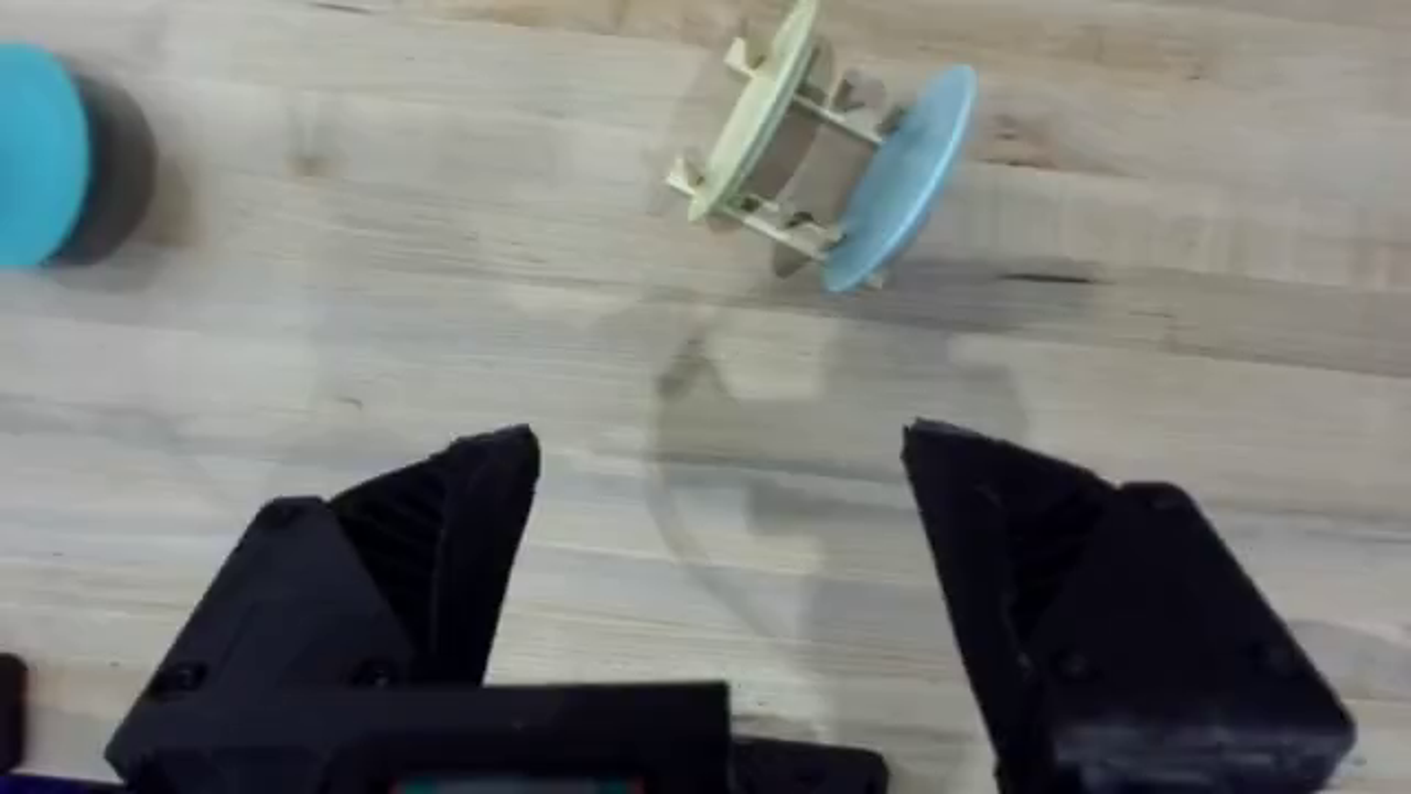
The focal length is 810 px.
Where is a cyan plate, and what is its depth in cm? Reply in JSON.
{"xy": [905, 179], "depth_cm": 34.7}
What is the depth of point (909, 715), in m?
0.460
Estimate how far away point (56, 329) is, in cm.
44.6
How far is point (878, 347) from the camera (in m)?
0.443
